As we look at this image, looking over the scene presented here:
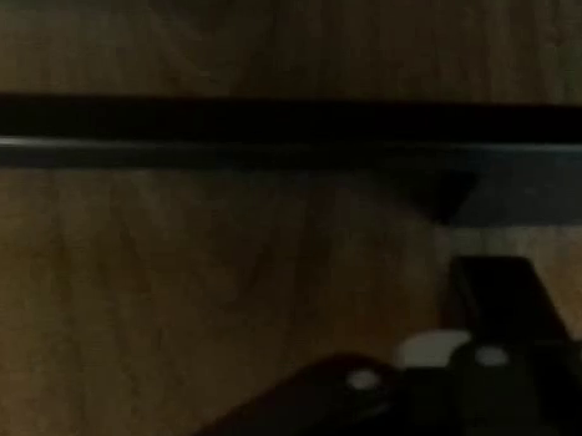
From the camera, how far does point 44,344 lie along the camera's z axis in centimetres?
16.9

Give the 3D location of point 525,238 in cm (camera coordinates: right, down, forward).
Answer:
(5.0, 0.4, 19.3)

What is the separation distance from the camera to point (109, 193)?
183 mm

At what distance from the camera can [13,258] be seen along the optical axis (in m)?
0.175

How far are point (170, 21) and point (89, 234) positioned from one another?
2.11 inches

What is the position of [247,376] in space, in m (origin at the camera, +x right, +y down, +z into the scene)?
(-0.008, 0.030, 0.172)

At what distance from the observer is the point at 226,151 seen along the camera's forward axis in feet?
0.497

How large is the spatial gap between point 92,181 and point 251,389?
0.052 meters

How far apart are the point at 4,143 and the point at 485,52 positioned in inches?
4.57

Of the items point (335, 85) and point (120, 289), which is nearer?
point (120, 289)

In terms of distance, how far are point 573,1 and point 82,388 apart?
14.7 centimetres

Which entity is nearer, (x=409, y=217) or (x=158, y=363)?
(x=158, y=363)

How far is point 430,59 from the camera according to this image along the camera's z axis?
0.209 metres

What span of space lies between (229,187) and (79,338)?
4.3 cm

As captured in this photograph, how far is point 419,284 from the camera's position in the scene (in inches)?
7.27

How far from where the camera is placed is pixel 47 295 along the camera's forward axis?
0.567 ft

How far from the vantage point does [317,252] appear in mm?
184

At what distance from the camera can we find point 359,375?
4.67 inches

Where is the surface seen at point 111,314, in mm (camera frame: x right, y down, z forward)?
(-34, 18, 173)

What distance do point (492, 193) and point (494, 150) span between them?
0.018 m
